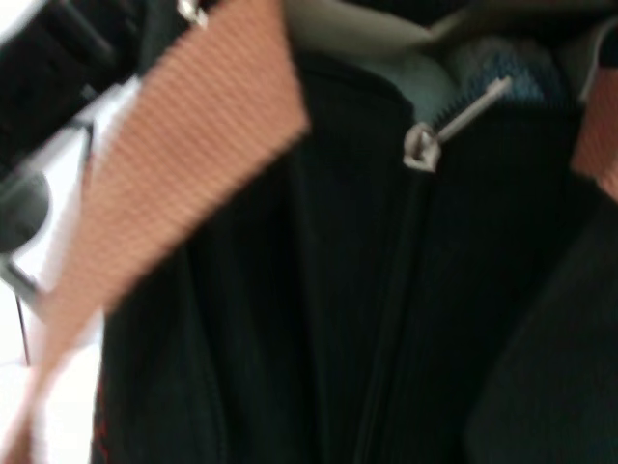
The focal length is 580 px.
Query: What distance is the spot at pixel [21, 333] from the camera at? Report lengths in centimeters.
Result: 71.4 cm from the camera.
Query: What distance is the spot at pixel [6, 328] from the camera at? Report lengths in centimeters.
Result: 71.1 cm from the camera.
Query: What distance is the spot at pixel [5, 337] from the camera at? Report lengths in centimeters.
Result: 70.9 cm from the camera.
